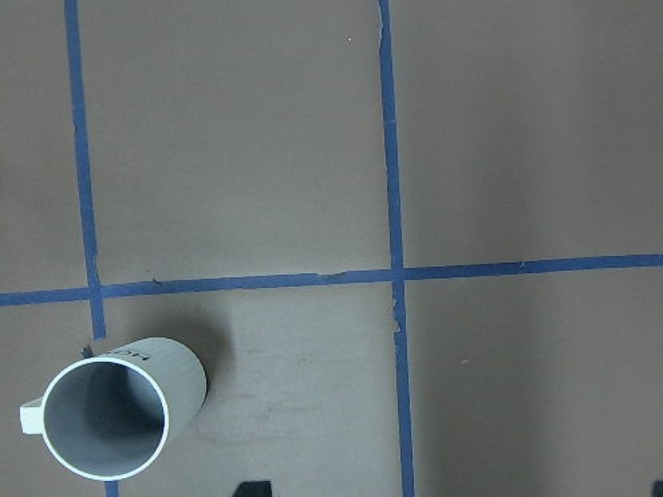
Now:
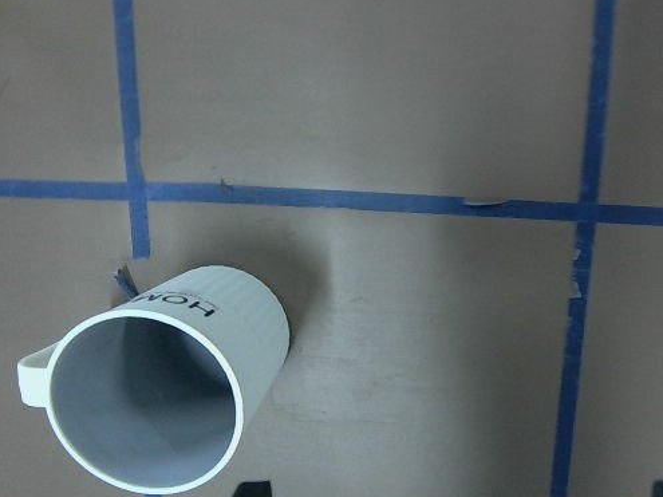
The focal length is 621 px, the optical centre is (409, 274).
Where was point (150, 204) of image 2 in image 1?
[105, 300]
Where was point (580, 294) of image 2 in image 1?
[400, 328]
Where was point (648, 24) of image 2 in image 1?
[415, 156]
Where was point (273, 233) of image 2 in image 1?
[191, 311]
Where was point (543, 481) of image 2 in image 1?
[397, 467]
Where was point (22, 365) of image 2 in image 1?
[23, 407]
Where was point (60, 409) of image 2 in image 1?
[51, 431]
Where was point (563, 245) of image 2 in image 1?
[384, 297]
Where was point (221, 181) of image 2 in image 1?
[153, 279]
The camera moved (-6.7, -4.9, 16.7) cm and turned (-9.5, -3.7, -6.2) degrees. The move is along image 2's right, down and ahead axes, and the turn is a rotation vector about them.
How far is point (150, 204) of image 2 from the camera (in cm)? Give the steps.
In image 1: (105, 300)
Lens distortion: small
With the camera's turn undone = (105, 300) rotated by (9.5, 3.7, 6.2) degrees = (155, 167)
Shift in y = 167 - 204 = -37 px
Pixels from centre = 167 - 274 = -107 px
Depth = (focal length * move down - pixels from centre * move ahead) / shift = (621 * (-4.9) - (-107) * 16.7) / (-37) = (-3042.9 - (-1786.9)) / (-37) = -1256 / (-37) = 33.9 cm
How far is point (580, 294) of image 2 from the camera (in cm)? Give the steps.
In image 1: (400, 328)
Lens distortion: small
With the camera's turn undone = (400, 328) rotated by (9.5, 3.7, 6.2) degrees = (440, 226)
Shift in x = 440 - 580 = -140 px
Pixels from centre = 440 - 409 = 31 px
Depth = (focal length * move right - pixels from centre * move ahead) / shift = (621 * (-6.7) - 31 * 16.7) / (-140) = (-4160.7 - 517.7) / (-140) = -4678.4 / (-140) = 33.4 cm
